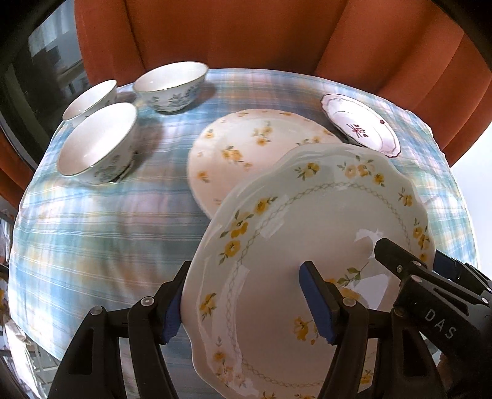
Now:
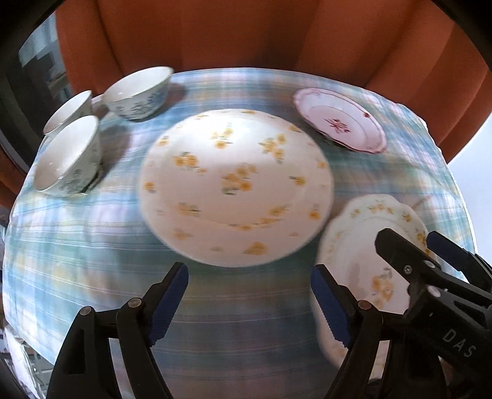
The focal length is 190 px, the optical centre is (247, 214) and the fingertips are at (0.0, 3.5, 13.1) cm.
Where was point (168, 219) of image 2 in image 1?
[224, 208]
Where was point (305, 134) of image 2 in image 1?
[336, 138]
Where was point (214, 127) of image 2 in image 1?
[255, 125]
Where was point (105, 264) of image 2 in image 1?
[144, 256]
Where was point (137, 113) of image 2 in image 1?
[172, 105]
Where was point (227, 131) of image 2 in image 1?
[266, 130]
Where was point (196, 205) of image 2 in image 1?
[247, 197]
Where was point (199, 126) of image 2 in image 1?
[241, 123]
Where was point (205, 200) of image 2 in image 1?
[254, 192]
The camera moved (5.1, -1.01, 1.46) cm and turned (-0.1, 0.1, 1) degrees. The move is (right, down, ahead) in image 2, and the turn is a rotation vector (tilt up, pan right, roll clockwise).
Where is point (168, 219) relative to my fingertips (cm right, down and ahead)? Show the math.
Match in image 1: (224, 208)
Lens distortion: too large to triangulate
Depth ≈ 15.6 cm
Right of the camera ≈ -7.0 cm
Down from the camera ≈ 0.5 cm
Offset = (right, down, depth) - fingertips = (-7.0, 0.5, 15.6) - (0.0, 3.5, 13.1) = (-7.0, -3.0, 2.5) cm
Is that point where the fingertips would close? no
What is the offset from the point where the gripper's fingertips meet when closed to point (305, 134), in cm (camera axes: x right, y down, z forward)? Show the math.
Match in image 1: (336, 138)
Lens distortion: too large to triangulate
Depth ≈ 21.7 cm
Right of the camera ≈ 7.4 cm
Down from the camera ≈ -10.1 cm
Offset = (right, down, depth) - fingertips = (7.4, -10.1, 21.7) - (0.0, 3.5, 13.1) = (7.4, -13.6, 8.6) cm
Is that point where the fingertips would close? no
